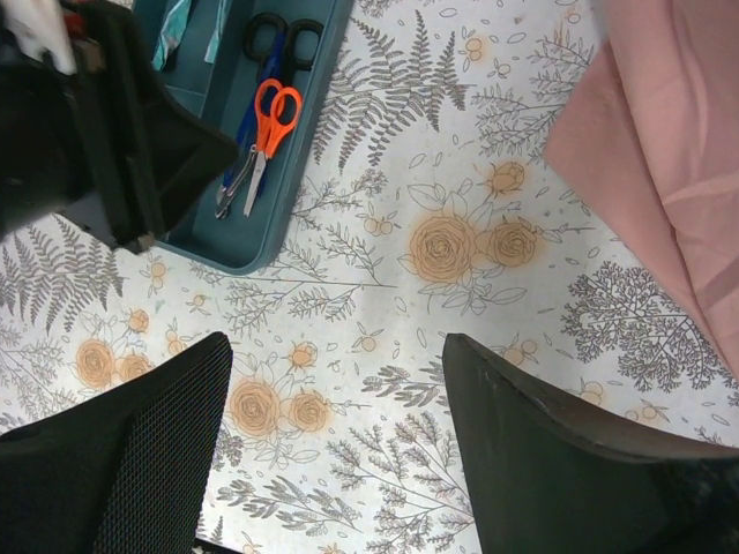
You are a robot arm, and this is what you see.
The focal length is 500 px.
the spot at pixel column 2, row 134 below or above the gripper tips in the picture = above
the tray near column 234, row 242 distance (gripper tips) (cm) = 22.4
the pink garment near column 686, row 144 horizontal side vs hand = right
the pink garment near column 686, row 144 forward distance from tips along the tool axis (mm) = 115
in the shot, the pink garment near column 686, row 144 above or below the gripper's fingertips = above
